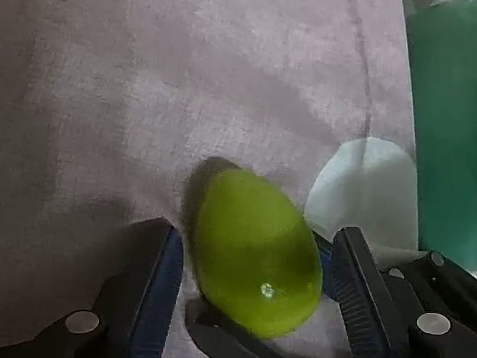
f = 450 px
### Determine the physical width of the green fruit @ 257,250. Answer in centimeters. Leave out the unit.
4.8

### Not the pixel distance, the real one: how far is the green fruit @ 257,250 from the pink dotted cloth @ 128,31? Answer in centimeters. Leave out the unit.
7.3

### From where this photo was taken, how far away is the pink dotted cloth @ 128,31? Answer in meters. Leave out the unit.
0.128

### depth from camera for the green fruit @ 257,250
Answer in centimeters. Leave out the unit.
11.9

